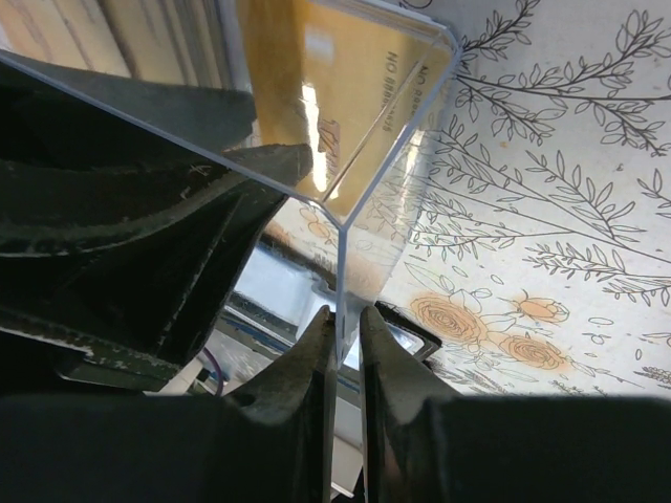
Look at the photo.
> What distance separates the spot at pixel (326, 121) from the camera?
about 0.139 metres
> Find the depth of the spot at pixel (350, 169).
about 0.149 metres
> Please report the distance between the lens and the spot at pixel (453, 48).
about 0.111 metres
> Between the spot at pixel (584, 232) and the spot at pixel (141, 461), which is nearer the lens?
the spot at pixel (141, 461)
